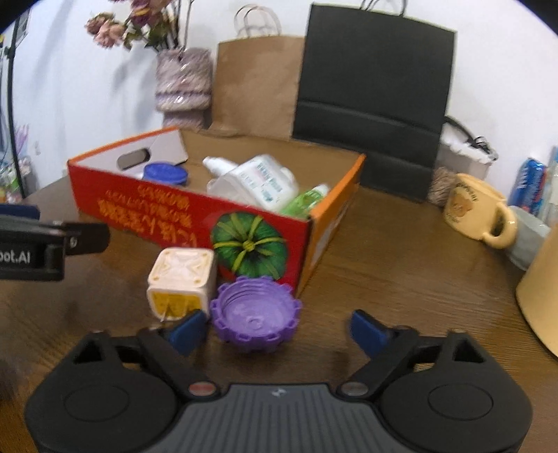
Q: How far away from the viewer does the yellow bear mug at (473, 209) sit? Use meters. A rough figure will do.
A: 0.30 m
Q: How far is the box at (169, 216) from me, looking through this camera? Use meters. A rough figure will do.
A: 0.19 m
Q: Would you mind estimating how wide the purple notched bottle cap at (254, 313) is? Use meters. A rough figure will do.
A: 0.05 m
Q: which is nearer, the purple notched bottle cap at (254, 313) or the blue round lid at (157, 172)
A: the purple notched bottle cap
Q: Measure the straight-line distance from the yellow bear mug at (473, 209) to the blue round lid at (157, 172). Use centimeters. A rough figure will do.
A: 46 cm
